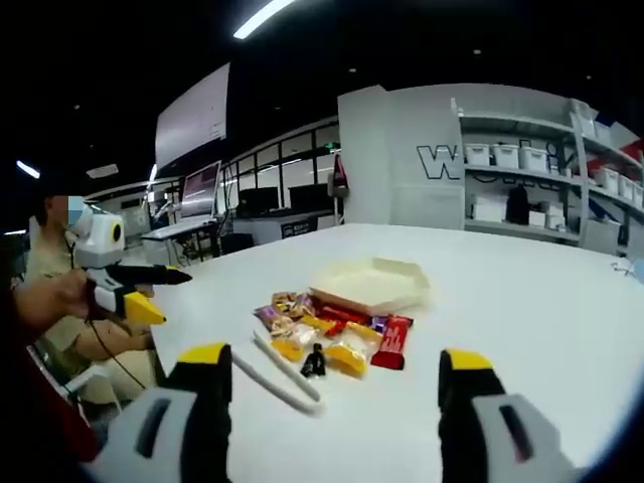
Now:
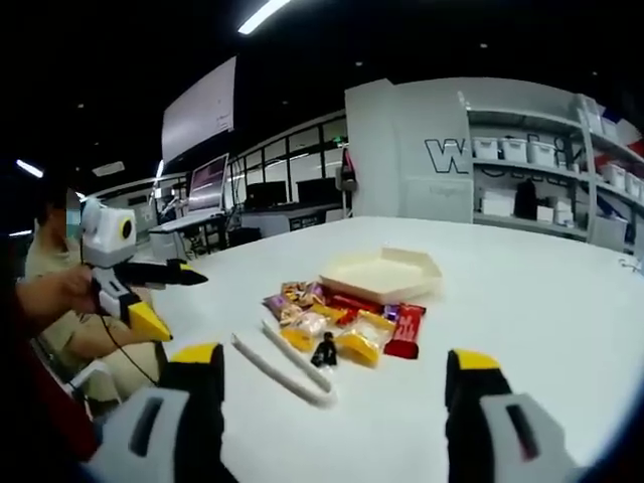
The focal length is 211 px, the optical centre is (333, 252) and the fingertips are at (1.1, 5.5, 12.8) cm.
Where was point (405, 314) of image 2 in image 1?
[392, 326]
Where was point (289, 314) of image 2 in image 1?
[280, 325]
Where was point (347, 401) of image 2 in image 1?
[336, 411]
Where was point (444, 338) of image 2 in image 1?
[431, 348]
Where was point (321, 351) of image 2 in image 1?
[310, 362]
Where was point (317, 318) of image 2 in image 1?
[307, 329]
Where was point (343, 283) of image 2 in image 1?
[333, 294]
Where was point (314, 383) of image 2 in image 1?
[303, 392]
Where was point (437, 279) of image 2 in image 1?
[425, 290]
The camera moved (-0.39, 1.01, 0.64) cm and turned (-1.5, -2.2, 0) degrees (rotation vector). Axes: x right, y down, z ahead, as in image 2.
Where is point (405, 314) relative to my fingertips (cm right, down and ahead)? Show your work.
Match in image 1: (392, 326)
Lens distortion: small
Without the rotation = (392, 326) rotated by (1.5, 2.2, 0) degrees = (400, 321)
Disparity in y = 321 - 314 = 7 px, too small to triangulate
Estimated depth ~ 24.4 cm
Right of the camera ~ 8.9 cm
Down from the camera ~ 7.7 cm
From the fingertips = (right, down, depth) - fingertips = (8.9, 7.7, 24.4) - (1.1, 5.5, 12.8) = (7.8, 2.2, 11.6) cm
Between the fingers? no
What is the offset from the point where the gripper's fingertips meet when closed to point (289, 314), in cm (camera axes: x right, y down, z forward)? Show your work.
Match in image 1: (280, 325)
Lens distortion: small
Without the rotation = (280, 325) rotated by (1.5, 2.2, 0) degrees = (289, 318)
Disparity in y = 318 - 314 = 4 px, too small to triangulate
Estimated depth ~ 26.8 cm
Right of the camera ~ -5.8 cm
Down from the camera ~ 8.2 cm
From the fingertips = (right, down, depth) - fingertips = (-5.8, 8.2, 26.8) - (1.1, 5.5, 12.8) = (-6.9, 2.7, 14.0) cm
Between the fingers? no
